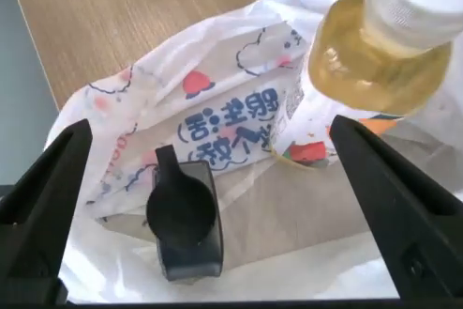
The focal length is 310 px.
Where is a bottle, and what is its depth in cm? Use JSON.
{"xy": [375, 64], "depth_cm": 13.9}
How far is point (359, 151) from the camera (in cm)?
10.3
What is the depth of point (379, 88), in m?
0.144
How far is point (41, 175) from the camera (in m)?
0.091
